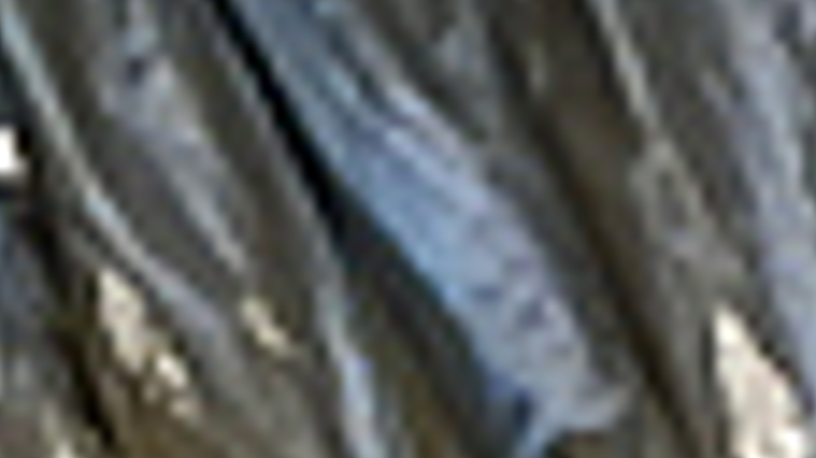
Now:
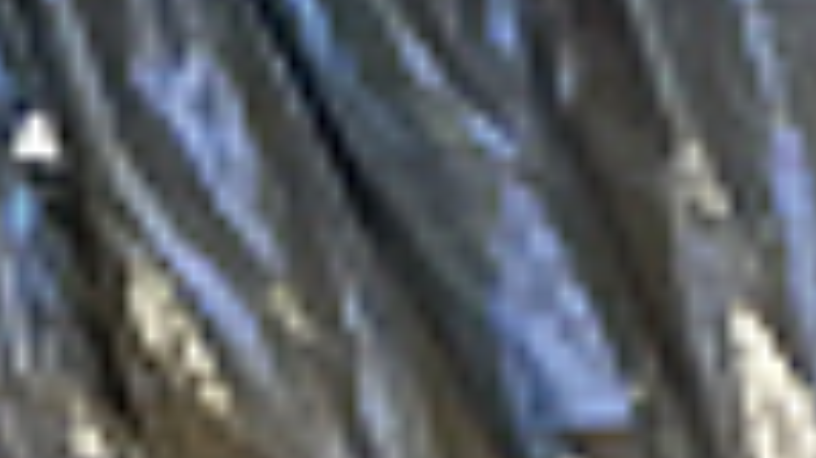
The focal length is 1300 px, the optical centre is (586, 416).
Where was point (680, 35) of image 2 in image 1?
[649, 27]
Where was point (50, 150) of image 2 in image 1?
[13, 165]
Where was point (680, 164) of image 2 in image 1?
[651, 160]
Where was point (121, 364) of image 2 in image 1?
[94, 379]
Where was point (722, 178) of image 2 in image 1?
[695, 173]
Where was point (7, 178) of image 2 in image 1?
out of view
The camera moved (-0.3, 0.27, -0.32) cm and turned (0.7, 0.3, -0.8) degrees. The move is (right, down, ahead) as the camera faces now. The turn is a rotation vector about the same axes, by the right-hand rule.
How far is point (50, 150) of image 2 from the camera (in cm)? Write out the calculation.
Match in image 1: (13, 165)
Lens distortion: small
With the camera's turn undone = (13, 165) rotated by (-0.7, -0.3, 0.8) degrees = (10, 173)
Parallax in x = 10 − 50 = -40 px
Pixels from centre = 10 − 586 = -576 px
Depth = (focal length × move right − pixels from centre × move ahead) ÷ parallax = (1300 × (-0.3) − (-576) × (-0.32)) ÷ (-40) = (-390 − 184.32) ÷ (-40) = -574.32 ÷ (-40) = 14.4 cm
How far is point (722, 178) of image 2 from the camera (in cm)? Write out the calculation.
Match in image 1: (695, 173)
Lens distortion: small
With the camera's turn undone = (695, 173) rotated by (-0.7, -0.3, 0.8) degrees = (691, 191)
Parallax in x = 691 − 722 = -31 px
Pixels from centre = 691 − 586 = 105 px
Depth = (focal length × move right − pixels from centre × move ahead) ÷ parallax = (1300 × (-0.3) − 105 × (-0.32)) ÷ (-31) = (-390 − (-33.6)) ÷ (-31) = -356.4 ÷ (-31) = 11.5 cm
